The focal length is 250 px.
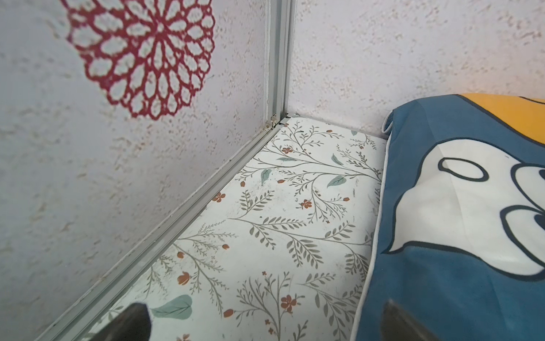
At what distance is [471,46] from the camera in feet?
1.068

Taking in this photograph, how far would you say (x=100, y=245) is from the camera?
0.260 meters

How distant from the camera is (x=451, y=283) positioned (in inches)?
5.24

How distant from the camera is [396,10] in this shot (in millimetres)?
348

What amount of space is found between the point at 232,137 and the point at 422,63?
308 mm

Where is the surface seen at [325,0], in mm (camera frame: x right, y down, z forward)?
(84, -250, 388)

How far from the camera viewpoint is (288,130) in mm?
431

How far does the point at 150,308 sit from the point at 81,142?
0.492ft

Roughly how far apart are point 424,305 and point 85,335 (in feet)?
0.816

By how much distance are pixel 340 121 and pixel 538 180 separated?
309 millimetres

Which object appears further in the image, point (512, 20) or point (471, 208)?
point (512, 20)

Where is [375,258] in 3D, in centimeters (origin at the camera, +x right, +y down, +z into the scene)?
(8.3, 6.7, 19.5)

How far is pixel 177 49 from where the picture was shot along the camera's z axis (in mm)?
284

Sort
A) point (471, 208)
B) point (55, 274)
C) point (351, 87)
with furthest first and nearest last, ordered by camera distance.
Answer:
point (351, 87) > point (55, 274) > point (471, 208)

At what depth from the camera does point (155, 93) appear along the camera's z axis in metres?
0.276

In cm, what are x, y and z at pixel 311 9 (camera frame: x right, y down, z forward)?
(6.5, -24.7, 40.6)

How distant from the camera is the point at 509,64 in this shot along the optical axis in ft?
1.034

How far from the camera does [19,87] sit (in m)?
0.179

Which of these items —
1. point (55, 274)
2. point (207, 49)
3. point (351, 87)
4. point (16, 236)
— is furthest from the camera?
point (351, 87)

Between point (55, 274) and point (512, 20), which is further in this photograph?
point (512, 20)

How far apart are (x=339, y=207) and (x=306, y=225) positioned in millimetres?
50

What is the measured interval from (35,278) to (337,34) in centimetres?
47.2

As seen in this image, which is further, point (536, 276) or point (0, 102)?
point (0, 102)
